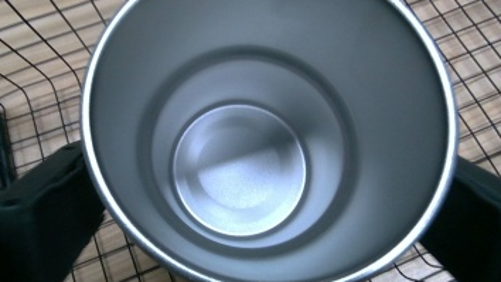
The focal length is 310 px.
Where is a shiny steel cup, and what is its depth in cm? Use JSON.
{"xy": [309, 167], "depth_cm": 12.7}
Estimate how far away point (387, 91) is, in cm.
7.9
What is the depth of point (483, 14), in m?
0.169
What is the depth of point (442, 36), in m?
0.164
